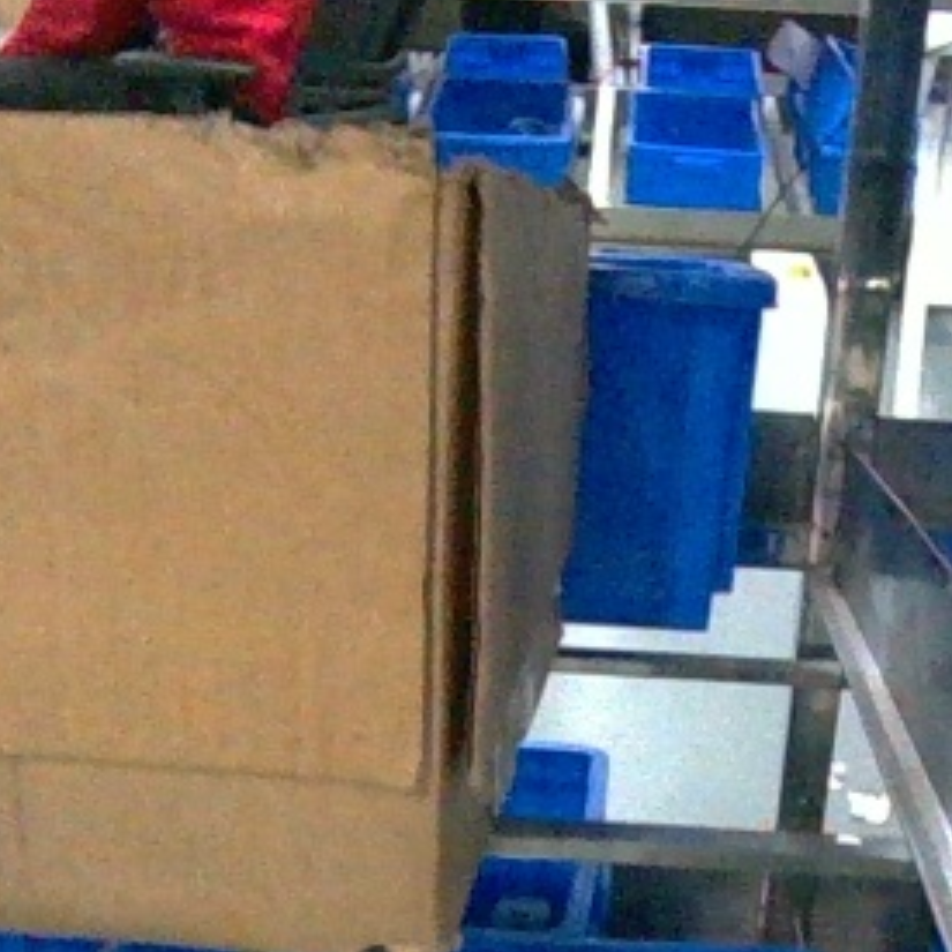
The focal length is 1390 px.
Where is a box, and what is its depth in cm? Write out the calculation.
Location: (46, 527)
Edge pixels: (8, 924), (59, 119)
Apparent span = √((59 - 8)² + (924 - 119)²) = 807 px
True span ≈ 18.8 cm
Depth = focal length × true span / apparent span = 1390 × 18.8 / 807 = 32.4 cm
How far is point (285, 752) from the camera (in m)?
0.320
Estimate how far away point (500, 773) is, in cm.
41.7
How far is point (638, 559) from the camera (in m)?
0.690
